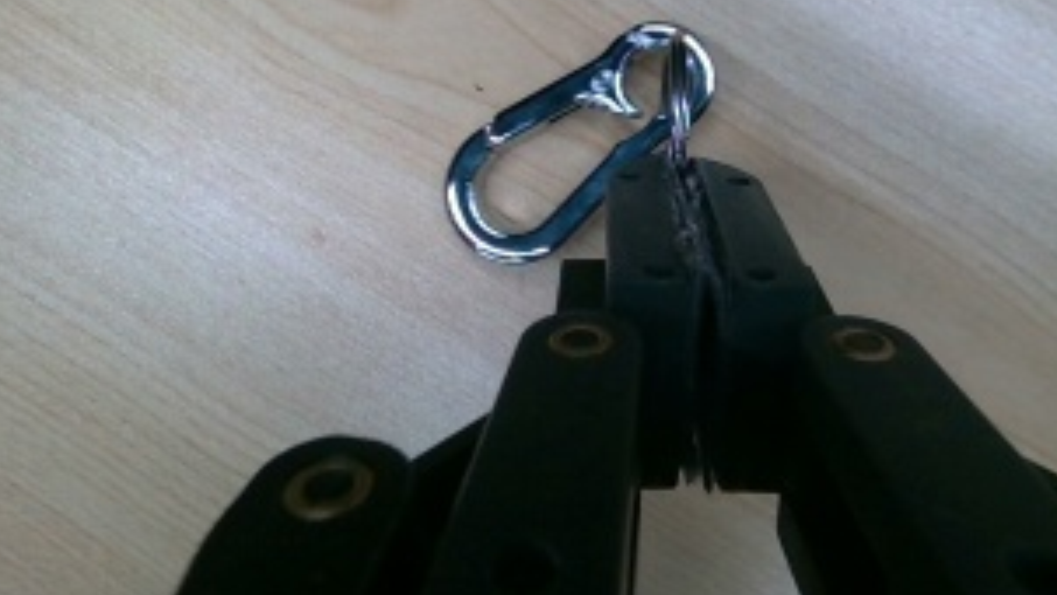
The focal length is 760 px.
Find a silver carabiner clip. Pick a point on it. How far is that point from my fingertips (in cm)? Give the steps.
Where the fingertips would meet: at (674, 240), depth: about 11.2 cm
Silver carabiner clip: at (593, 89), depth: about 12.5 cm
Forward = object depth - fingertip depth = 12.5 - 11.2 = 1.3 cm
Right of the fingertips: about -1.2 cm
Down from the fingertips: about -2.4 cm
Straight-line distance = sqrt(forward^2 + right^2 + down^2) = sqrt(1.3^2 + (-1.2)^2 + (-2.4)^2) = 3.0 cm
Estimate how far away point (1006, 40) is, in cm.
12.5
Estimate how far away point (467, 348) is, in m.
0.127
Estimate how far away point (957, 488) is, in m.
0.055
